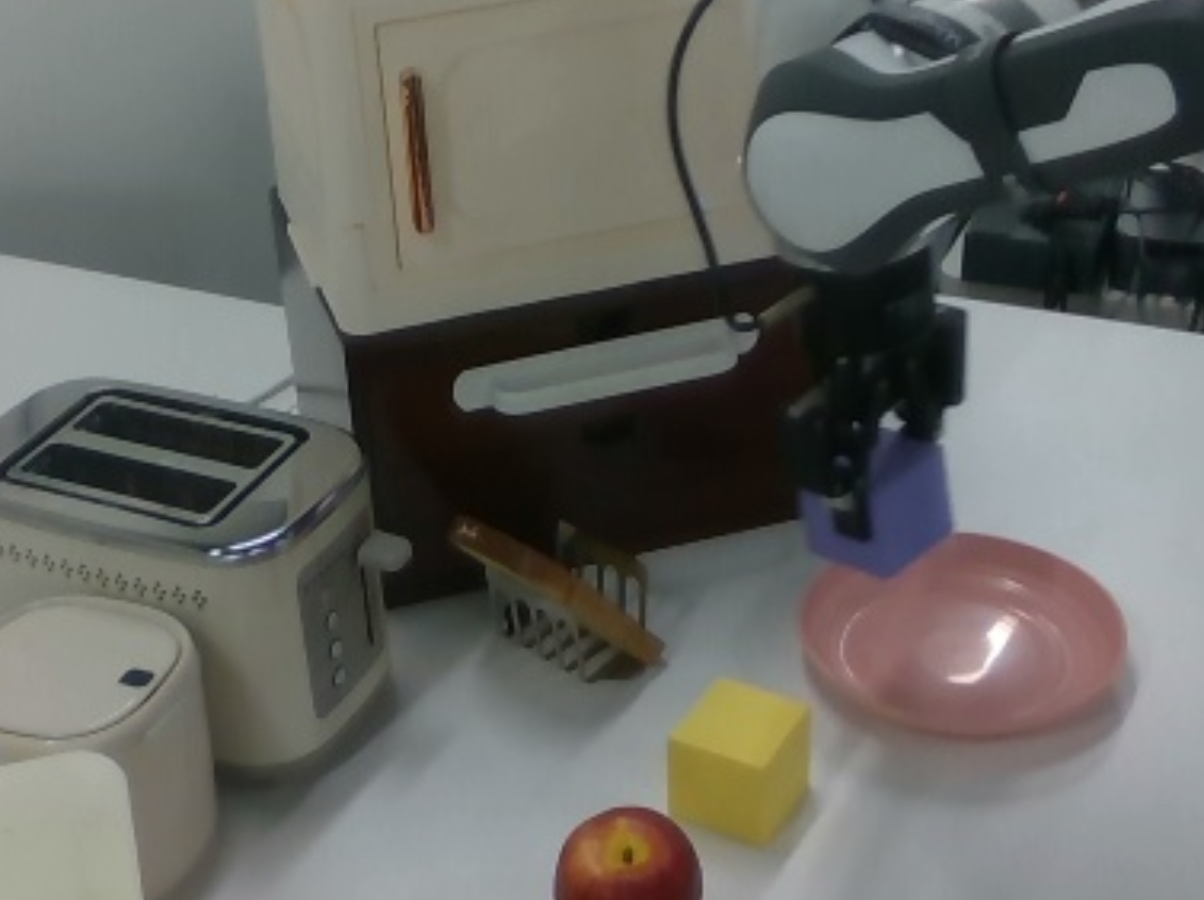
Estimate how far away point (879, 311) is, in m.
1.020
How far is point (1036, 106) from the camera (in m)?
0.766
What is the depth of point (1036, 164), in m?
0.779
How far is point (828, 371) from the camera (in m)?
1.052
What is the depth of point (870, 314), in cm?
102.1
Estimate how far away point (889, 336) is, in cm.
102.8
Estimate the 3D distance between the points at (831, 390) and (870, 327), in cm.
4.4
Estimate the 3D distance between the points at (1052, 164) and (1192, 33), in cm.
7.9
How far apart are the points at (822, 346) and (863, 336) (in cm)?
2.5
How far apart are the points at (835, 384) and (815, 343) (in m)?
0.025
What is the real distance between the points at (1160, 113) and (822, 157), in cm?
15.2
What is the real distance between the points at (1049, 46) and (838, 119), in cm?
10.4
